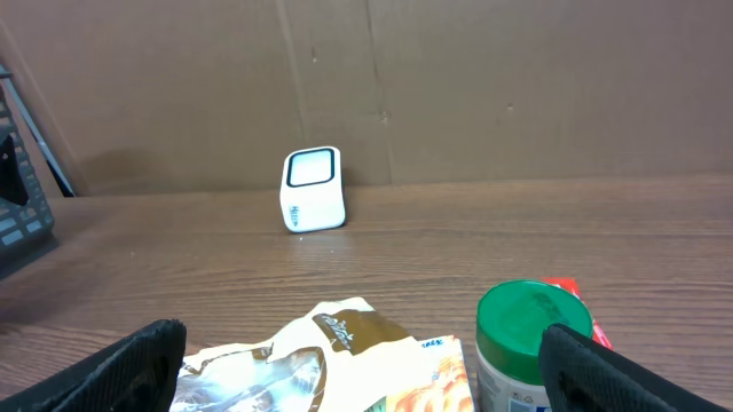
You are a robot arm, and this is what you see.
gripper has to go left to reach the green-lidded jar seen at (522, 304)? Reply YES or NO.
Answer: NO.
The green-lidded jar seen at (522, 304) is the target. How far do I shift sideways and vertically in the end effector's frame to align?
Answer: You'd move 9.7cm right and 8.0cm down.
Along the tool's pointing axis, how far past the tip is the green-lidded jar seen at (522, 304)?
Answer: That'd be 11.0cm.
